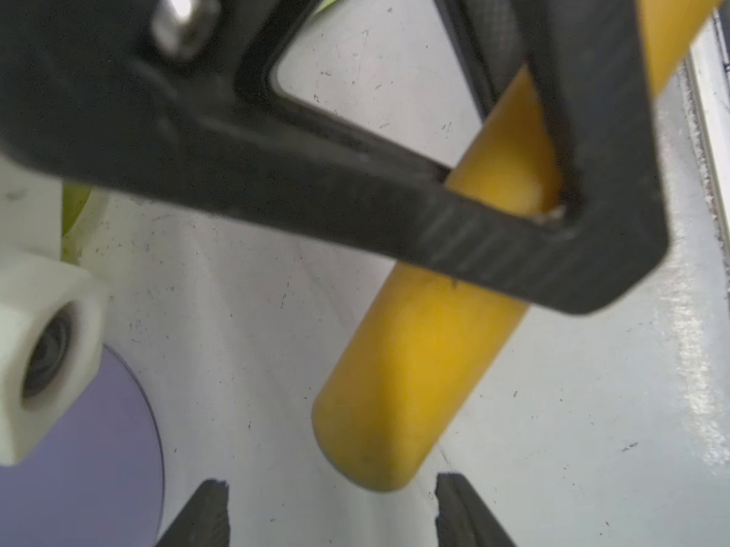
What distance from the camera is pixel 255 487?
0.218 metres

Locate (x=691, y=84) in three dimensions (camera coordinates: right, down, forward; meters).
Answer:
(0.122, -0.068, 0.172)

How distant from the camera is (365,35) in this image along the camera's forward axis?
0.199m

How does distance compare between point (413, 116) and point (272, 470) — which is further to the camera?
point (272, 470)

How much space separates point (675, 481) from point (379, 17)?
219 millimetres

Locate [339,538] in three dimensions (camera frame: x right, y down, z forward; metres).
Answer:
(-0.014, 0.120, 0.208)

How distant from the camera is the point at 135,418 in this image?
0.222 metres

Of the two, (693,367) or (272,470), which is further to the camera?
(272,470)

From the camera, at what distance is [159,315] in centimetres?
23.0

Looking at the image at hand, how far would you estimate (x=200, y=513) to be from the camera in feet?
0.254

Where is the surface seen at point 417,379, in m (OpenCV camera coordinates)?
(0.008, 0.015, 0.067)

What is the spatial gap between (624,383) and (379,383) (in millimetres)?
151

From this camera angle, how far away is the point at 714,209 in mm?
172

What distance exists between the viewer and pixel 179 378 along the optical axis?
228 millimetres

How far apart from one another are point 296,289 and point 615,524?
16.0cm

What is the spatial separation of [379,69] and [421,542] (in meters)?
0.206

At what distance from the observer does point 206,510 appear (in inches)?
3.08

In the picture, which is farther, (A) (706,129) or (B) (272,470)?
(B) (272,470)

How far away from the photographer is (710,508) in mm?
175

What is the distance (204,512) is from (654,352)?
0.173 metres

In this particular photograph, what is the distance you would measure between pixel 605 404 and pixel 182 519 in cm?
16.7
